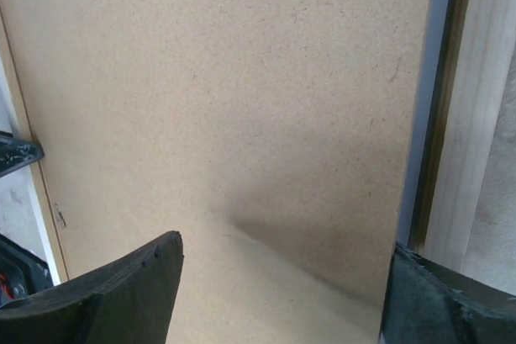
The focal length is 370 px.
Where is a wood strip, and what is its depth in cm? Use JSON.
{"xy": [468, 113], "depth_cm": 13.0}
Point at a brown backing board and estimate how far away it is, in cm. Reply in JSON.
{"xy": [218, 83], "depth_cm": 14.9}
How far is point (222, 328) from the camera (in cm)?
20.3
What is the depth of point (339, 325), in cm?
14.5
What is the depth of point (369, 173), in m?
0.115
